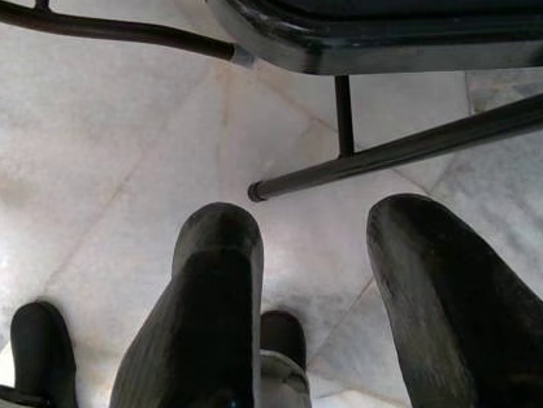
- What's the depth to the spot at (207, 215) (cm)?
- It's roughly 10.1 centimetres from the lens.
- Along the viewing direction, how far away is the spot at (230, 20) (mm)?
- Close to 246 millimetres.
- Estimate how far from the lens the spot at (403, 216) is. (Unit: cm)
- Somewhere near 9.5 centimetres.
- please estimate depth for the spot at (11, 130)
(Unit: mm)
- That's 665 millimetres.
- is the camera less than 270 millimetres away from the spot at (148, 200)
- no
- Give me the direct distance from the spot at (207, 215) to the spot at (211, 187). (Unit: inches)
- Straight line: 21.6 inches.
